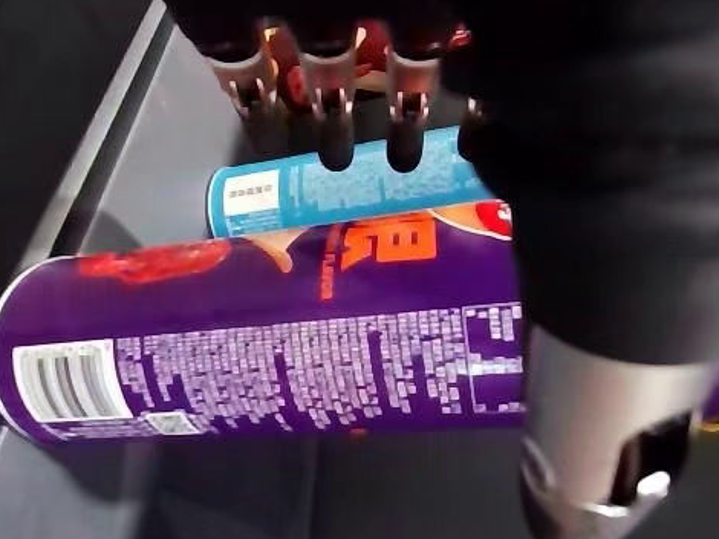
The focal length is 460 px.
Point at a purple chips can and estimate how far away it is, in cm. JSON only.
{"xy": [367, 325], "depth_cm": 11.0}
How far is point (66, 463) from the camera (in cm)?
15.5
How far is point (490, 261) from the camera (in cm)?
10.8
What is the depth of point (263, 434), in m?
0.125
